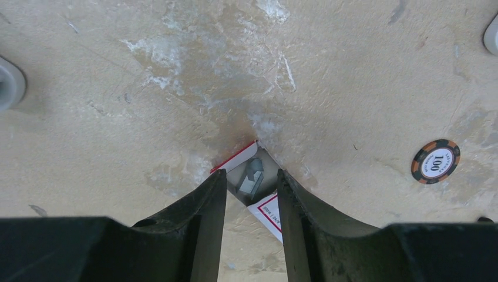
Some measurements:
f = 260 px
> Quick check: fingertips to the chip, along the approach axis, how far? Answer in centimeters.
About 4.6 centimetres along the axis.
> In which lateral direction, left or right, does the chip sit relative to the gripper?
My answer: right.
